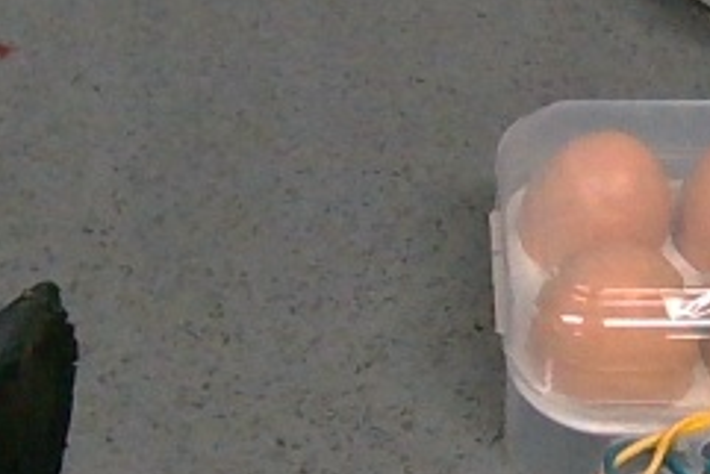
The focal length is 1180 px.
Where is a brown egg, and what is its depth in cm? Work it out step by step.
Position in the image: (602, 189)
Edges: (523, 210), (668, 182)
Span in pixels = sqrt((668 - 523)^2 + (210 - 182)^2) = 148 px
Physical span: about 4.2 cm
Depth = focal length * physical span / span in pixels = 1180 * 4.2 / 148 = 33.5 cm
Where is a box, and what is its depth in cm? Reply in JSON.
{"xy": [693, 263], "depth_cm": 31.1}
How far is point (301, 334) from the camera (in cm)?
33.7
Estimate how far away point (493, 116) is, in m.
0.442
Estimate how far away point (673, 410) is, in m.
0.278
